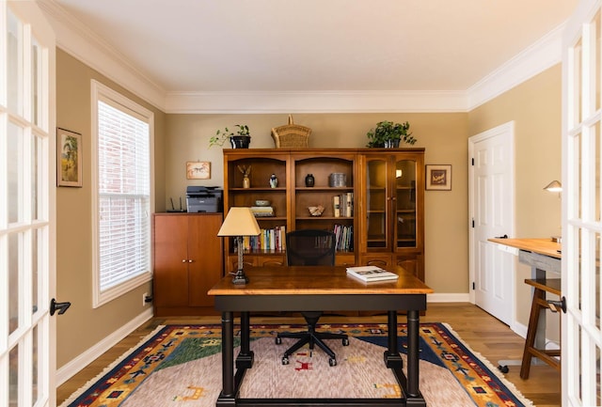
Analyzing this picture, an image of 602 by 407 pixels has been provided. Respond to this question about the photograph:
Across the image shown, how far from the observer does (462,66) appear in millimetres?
3430

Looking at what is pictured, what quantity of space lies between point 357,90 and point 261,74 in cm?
124

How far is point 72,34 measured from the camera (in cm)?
257

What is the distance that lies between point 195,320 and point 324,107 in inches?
115

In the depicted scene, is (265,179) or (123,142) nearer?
(123,142)

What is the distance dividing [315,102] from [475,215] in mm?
2389

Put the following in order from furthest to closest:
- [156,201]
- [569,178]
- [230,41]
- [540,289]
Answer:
[156,201], [230,41], [540,289], [569,178]

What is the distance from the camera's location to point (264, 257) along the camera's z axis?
3.85 meters

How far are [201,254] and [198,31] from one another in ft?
7.41

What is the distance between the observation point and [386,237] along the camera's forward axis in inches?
154

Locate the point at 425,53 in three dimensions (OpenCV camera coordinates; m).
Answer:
(1.14, -1.37, 3.11)

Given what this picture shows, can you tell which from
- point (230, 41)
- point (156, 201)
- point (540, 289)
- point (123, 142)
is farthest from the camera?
point (156, 201)

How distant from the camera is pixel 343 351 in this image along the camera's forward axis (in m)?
2.89

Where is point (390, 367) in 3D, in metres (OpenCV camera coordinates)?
(0.68, 1.24, 2.59)

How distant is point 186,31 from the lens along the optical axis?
8.80ft

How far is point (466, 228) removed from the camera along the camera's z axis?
4.29m

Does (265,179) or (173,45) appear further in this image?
(265,179)

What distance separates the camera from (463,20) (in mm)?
2541

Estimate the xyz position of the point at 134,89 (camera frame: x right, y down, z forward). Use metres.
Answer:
(-1.71, -1.17, 3.49)

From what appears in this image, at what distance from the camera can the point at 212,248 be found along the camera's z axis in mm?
3832

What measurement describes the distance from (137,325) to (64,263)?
51.7 inches

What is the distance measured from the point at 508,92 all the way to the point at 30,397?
4.21m

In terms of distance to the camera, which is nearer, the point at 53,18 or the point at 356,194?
the point at 53,18
